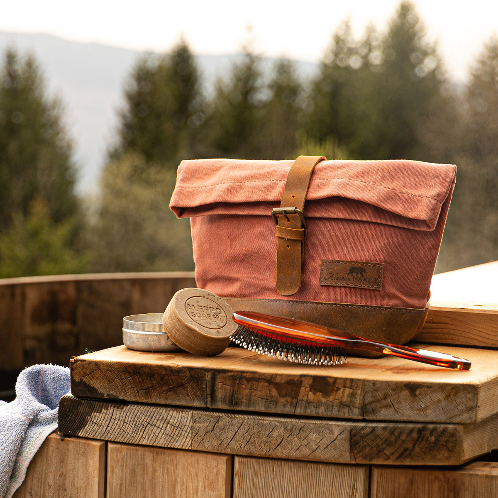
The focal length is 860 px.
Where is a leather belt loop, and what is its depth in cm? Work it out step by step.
Location: (293, 225)
Edge pixels: (284, 295), (302, 156)
Apparent span = √((302 − 284)² + (295 − 156)²) = 140 px
Actual span ≈ 13.8 cm
Distance from the camera = focal length × actual span / apparent span = 860 × 13.8 / 140 = 84.8 cm
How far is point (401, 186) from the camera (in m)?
0.83
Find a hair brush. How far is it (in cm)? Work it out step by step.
Location: (320, 343)
Edge pixels: (236, 331), (469, 365)
Apparent span = √((469 − 236)² + (365 − 331)²) = 235 px
Actual span ≈ 21.4 cm
Distance from the camera = focal length × actual span / apparent span = 860 × 21.4 / 235 = 78.3 cm
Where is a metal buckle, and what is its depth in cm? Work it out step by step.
Location: (285, 213)
Edge pixels: (271, 211), (303, 217)
Apparent span = √((303 − 271)² + (217 − 211)²) = 33 px
Actual span ≈ 3.2 cm
Distance from the camera = focal length × actual span / apparent span = 860 × 3.2 / 33 = 83.4 cm
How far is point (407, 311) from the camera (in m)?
0.84
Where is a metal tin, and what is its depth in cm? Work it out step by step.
Location: (147, 333)
Edge pixels: (123, 323), (182, 350)
Apparent span = √((182 − 123)² + (350 − 323)²) = 65 px
Actual span ≈ 6.3 cm
Distance from the camera = focal length × actual span / apparent span = 860 × 6.3 / 65 = 83.4 cm
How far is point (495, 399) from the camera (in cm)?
75.7
